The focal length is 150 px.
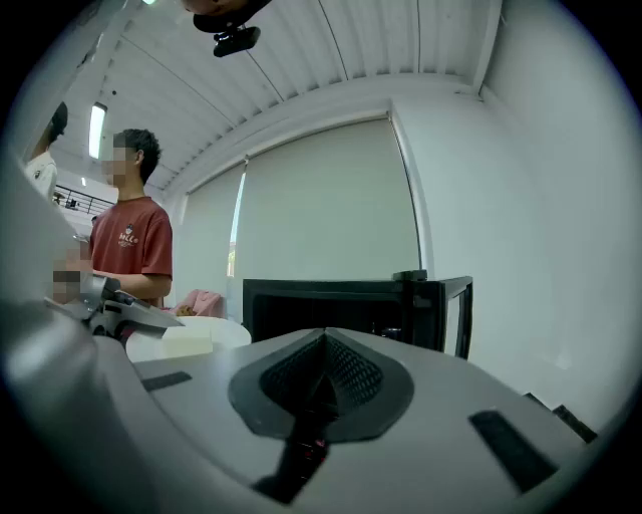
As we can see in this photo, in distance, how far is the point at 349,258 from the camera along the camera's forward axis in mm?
1064

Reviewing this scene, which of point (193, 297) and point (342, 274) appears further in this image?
point (193, 297)

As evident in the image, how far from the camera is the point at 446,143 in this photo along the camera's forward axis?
72.6cm

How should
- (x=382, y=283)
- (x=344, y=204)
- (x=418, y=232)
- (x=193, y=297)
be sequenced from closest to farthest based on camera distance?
1. (x=382, y=283)
2. (x=418, y=232)
3. (x=344, y=204)
4. (x=193, y=297)

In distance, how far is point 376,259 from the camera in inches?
39.46

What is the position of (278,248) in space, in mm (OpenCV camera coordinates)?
(-400, -75, 1279)

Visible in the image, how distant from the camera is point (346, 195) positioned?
1.133 metres

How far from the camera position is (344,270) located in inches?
41.93

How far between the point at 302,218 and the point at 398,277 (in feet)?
3.741

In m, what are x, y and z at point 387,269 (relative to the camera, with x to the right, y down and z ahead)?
(0.423, 0.083, 0.970)

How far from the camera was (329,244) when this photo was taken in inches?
44.41

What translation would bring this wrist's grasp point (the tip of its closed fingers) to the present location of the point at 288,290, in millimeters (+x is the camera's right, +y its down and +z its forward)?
(-63, 12, 177)

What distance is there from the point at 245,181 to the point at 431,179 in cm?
186.7

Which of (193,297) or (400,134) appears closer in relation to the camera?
(400,134)

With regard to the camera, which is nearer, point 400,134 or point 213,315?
point 400,134

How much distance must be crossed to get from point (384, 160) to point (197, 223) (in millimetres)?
2579

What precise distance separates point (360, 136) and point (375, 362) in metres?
1.633

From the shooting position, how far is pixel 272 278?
1.262 m

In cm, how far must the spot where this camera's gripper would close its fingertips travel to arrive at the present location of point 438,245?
89.0

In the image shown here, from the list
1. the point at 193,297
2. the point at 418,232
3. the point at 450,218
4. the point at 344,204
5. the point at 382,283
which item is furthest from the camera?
the point at 193,297

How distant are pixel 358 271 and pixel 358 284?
81.4cm

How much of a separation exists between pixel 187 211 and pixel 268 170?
6.421 ft

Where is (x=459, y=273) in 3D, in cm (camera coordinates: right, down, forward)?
(73.9, 9.0, 66.4)

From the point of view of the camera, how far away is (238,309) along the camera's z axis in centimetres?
135.1

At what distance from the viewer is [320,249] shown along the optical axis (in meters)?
1.147

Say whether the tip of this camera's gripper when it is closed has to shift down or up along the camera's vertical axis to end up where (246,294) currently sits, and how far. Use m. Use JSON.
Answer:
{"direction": "down", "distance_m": 0.035}

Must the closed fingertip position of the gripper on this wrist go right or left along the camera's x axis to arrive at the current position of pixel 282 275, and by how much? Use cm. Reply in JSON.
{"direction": "left", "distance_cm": 34.5}
